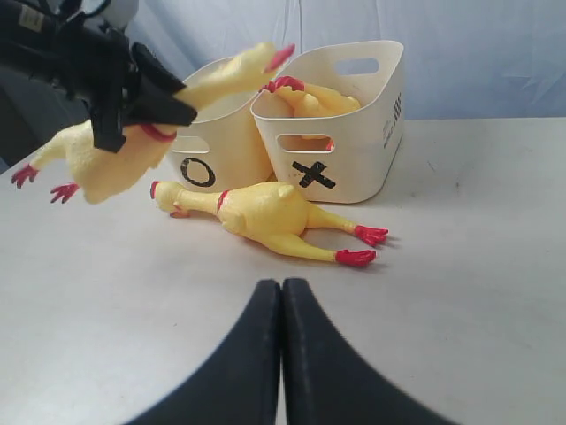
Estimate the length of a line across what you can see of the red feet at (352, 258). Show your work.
Actual size ~ 4.5 cm
Edge pixels: (335, 258), (374, 258)
Size in the image = 374 - 335 = 39 px
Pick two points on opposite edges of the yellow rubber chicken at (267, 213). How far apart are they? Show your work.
Actual size ~ 8.2 cm
Edge pixels: (258, 241), (279, 181)
Size in the image = sqrt((279 - 258)**2 + (241 - 181)**2) = 64 px
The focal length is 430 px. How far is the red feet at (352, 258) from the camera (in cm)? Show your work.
Depth = focal length * actual size / size in the image = 430 * 4.5 / 39 = 49.6 cm
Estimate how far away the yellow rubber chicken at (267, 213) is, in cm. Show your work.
Depth = focal length * actual size / size in the image = 430 * 8.2 / 64 = 55.1 cm
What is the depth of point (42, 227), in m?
0.762
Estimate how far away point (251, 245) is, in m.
0.588
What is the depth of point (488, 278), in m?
0.455
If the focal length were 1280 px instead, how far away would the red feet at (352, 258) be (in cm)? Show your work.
Depth = focal length * actual size / size in the image = 1280 * 4.5 / 39 = 147.7 cm
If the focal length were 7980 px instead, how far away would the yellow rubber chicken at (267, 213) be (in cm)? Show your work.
Depth = focal length * actual size / size in the image = 7980 * 8.2 / 64 = 1022.4 cm
